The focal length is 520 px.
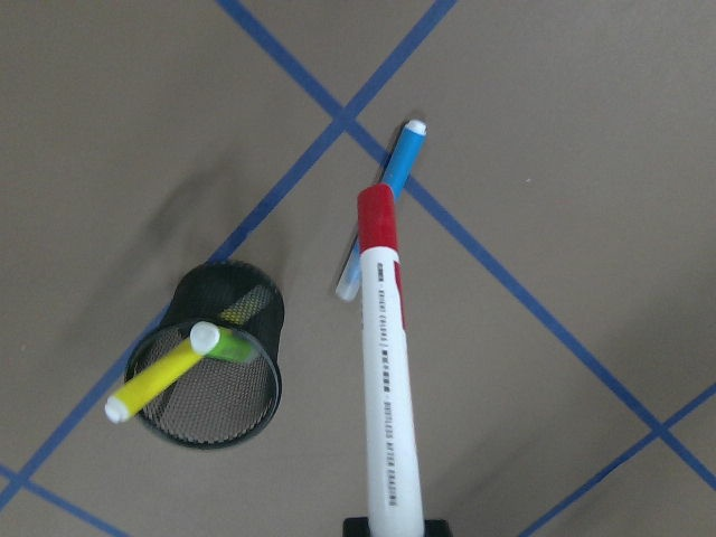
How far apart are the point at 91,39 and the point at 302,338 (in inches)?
9.67

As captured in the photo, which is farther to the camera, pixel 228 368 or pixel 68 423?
pixel 68 423

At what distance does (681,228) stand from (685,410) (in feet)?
0.584

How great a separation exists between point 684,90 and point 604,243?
11.7cm

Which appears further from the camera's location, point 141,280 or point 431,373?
point 431,373

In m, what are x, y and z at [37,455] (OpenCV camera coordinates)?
(-0.266, 0.154, 0.429)

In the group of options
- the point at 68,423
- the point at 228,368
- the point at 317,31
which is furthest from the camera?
the point at 68,423

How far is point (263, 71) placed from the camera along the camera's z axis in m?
0.331

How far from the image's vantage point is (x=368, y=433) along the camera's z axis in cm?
14.3

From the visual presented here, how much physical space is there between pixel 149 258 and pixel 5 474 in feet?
0.787

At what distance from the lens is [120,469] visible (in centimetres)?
44.1

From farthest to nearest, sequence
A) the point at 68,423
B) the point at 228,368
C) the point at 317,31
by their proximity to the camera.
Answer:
the point at 68,423 → the point at 228,368 → the point at 317,31

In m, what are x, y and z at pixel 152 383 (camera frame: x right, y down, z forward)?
(-0.115, 0.063, 0.290)

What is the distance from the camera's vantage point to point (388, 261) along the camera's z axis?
16.9cm

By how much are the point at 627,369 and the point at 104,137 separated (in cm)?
44.3

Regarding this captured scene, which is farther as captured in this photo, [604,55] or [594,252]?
[594,252]

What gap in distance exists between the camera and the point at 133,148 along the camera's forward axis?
1.125 feet

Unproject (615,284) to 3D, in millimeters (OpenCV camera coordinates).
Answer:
(204, 11, 410)

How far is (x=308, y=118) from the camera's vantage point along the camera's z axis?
34.4cm

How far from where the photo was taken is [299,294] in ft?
1.285

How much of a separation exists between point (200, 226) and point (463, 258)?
0.194m

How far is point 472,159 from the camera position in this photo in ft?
1.192

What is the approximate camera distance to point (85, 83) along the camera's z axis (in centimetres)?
32.6
